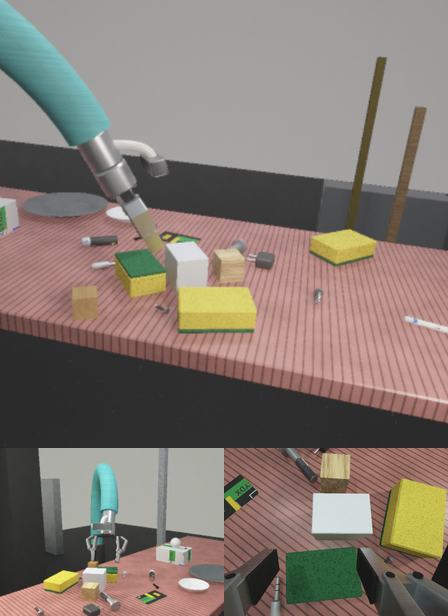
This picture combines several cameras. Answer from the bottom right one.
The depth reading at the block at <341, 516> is 13.1 cm.
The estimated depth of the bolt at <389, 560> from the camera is 17.9 cm.
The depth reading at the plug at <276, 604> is 14.8 cm.
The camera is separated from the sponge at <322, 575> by 13.5 cm.
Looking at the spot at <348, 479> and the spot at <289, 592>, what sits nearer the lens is the spot at <289, 592>.
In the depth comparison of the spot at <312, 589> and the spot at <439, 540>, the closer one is the spot at <312, 589>.
